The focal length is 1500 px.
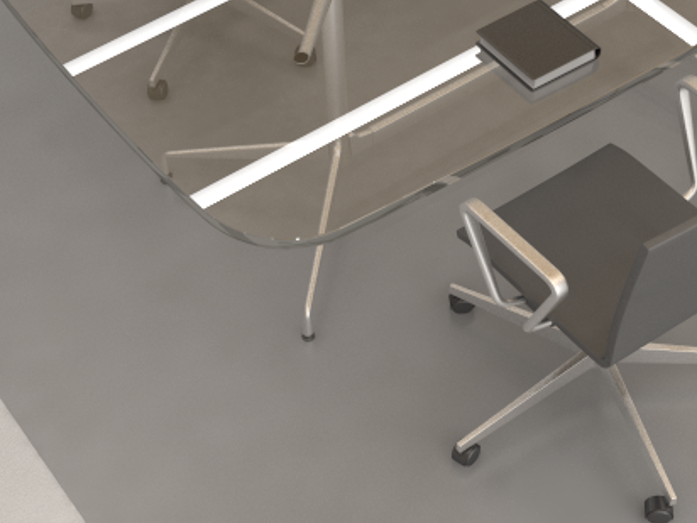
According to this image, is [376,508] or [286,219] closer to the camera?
[286,219]

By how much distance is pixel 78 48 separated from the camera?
308 cm

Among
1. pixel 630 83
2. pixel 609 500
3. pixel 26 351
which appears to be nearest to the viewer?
pixel 630 83

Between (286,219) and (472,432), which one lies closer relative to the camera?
(286,219)

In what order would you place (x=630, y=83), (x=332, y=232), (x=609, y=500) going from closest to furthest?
1. (x=332, y=232)
2. (x=630, y=83)
3. (x=609, y=500)

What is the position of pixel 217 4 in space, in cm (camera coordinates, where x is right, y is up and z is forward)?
(-27, 53, 316)

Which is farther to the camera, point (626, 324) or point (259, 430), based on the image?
point (259, 430)

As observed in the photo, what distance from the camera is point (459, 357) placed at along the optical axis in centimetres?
342

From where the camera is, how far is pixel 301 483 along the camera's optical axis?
3207mm

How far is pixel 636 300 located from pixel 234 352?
1.09 metres

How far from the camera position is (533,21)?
3.02 meters

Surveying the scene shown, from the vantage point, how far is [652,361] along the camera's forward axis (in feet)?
10.8

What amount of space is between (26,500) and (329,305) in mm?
845

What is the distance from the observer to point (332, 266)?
3.62 meters

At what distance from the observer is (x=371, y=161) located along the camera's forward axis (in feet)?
9.27

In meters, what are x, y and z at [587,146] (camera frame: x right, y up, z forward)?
(0.59, 0.28, 3.85)

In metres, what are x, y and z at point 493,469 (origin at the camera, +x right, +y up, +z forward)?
(0.31, -0.44, 3.21)

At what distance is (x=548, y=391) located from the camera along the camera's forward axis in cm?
325

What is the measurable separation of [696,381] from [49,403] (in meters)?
1.44

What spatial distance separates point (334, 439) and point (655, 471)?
2.23 ft

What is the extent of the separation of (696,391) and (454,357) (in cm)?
53

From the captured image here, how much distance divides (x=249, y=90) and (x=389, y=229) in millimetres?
820

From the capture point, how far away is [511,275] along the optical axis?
3014mm
